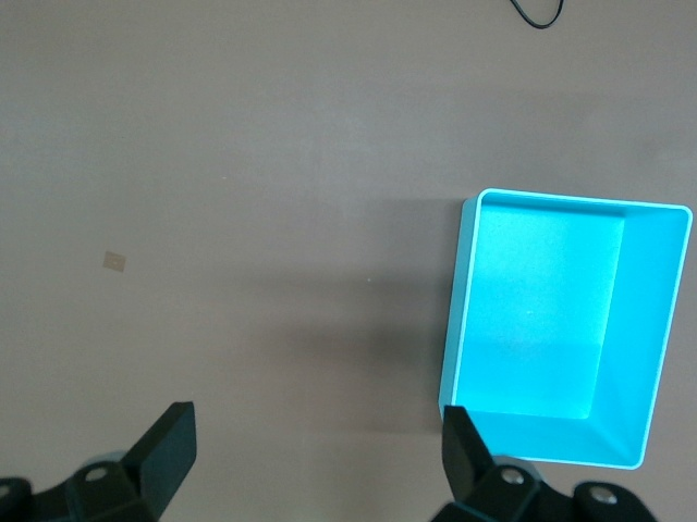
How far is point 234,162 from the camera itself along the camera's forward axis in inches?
22.10

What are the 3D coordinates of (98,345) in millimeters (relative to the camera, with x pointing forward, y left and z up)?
(597, 361, -118)

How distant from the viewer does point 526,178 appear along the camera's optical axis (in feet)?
1.839

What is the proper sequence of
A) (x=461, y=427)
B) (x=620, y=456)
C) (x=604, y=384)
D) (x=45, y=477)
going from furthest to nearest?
(x=45, y=477)
(x=604, y=384)
(x=620, y=456)
(x=461, y=427)

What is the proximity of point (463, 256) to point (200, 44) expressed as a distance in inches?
17.08

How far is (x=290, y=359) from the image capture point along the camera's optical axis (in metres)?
0.597

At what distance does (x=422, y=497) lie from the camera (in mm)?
623

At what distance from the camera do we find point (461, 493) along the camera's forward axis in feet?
0.397

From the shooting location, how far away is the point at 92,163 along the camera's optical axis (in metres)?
0.563

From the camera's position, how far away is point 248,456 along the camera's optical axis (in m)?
0.617

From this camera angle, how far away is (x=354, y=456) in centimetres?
61.5

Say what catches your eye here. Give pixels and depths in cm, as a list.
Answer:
- bin [534, 315]: 58.4 cm

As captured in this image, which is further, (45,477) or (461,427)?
(45,477)

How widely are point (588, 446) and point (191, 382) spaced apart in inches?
21.54

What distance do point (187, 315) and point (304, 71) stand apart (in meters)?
0.368

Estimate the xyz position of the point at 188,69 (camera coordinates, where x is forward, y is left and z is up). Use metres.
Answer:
(0.546, 0.212, 0.253)

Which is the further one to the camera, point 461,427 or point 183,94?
point 183,94

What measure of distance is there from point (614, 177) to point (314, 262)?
1.376 feet
